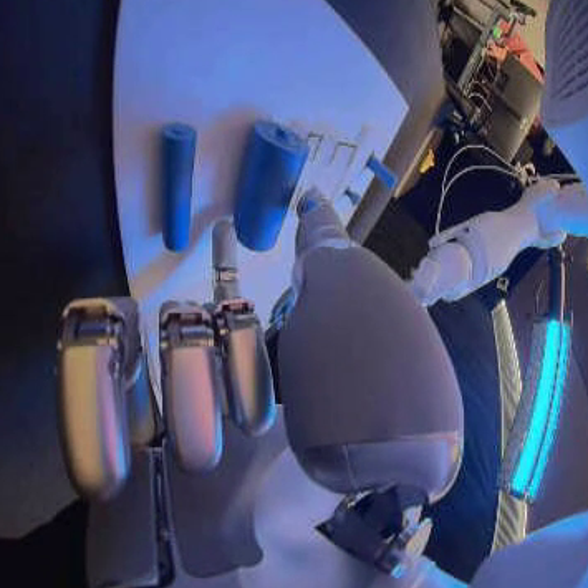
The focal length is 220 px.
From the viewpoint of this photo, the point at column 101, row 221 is 7.5 cm away.
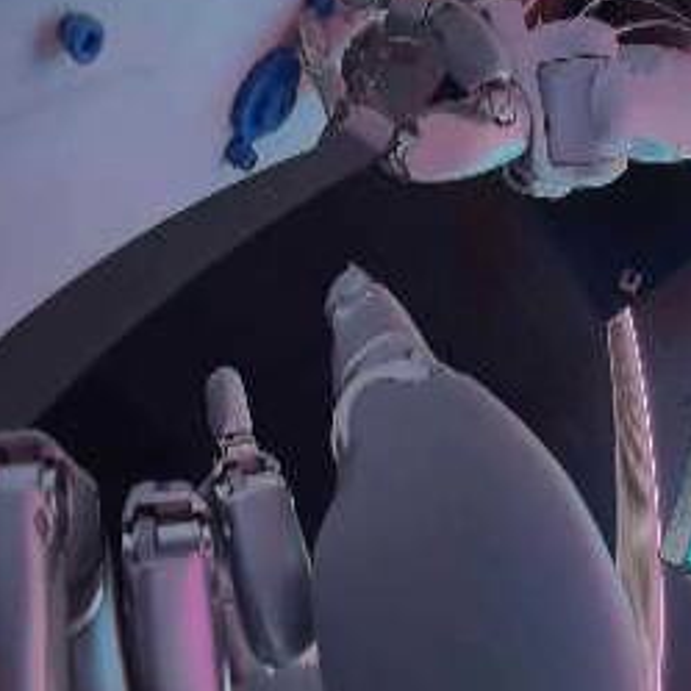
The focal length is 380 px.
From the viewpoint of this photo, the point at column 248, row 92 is 23.8 cm away.
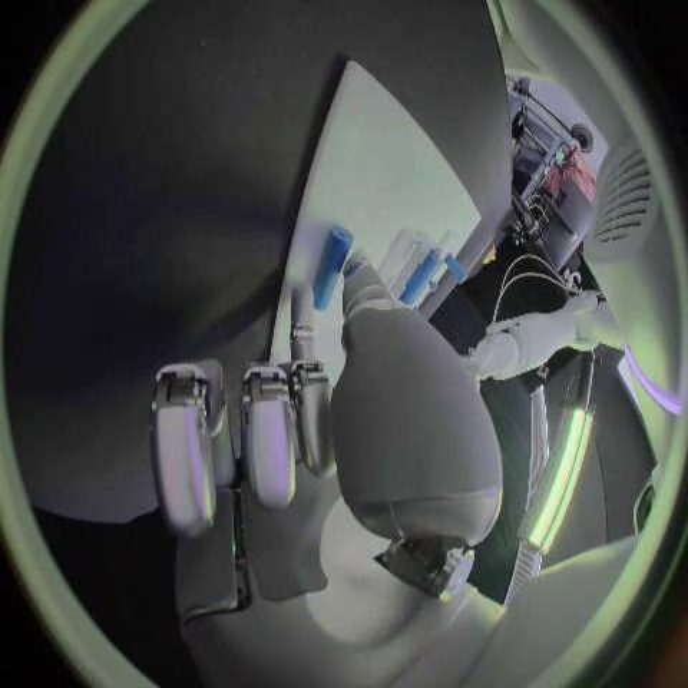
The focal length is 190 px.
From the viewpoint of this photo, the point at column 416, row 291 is 21.5 cm away.
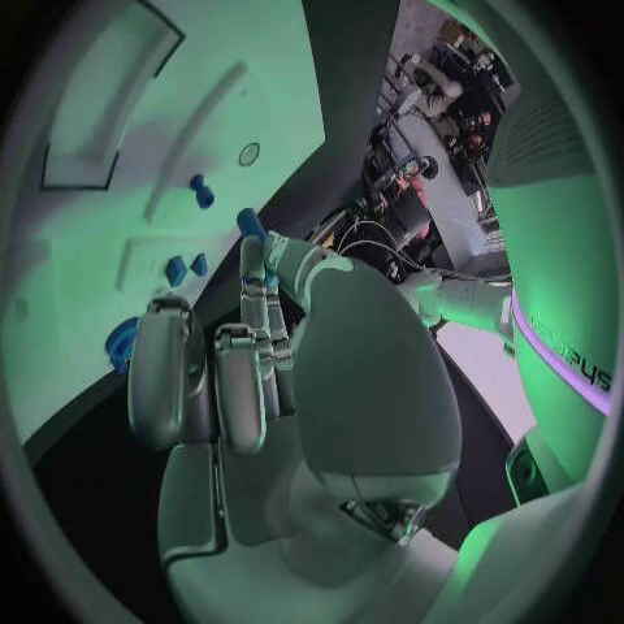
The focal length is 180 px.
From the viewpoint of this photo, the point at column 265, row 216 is 26.6 cm away.
